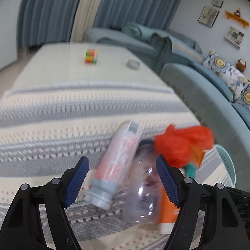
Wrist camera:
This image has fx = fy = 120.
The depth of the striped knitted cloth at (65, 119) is 24 cm.
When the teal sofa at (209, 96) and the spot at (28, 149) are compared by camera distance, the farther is the teal sofa at (209, 96).
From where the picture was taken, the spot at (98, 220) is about 14 cm away.
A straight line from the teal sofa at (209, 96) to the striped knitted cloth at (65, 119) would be 98 cm long.
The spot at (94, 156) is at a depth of 21 cm.
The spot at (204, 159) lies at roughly 29 cm from the camera.
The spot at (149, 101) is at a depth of 39 cm.
